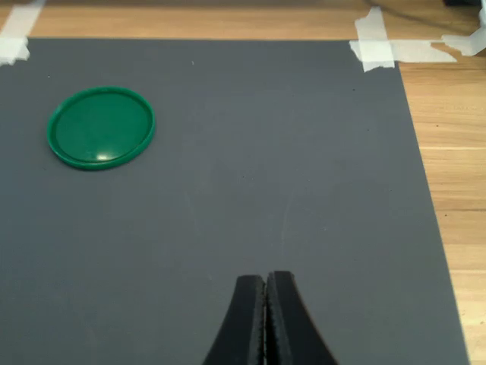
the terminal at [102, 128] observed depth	15 inches
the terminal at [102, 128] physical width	3 inches
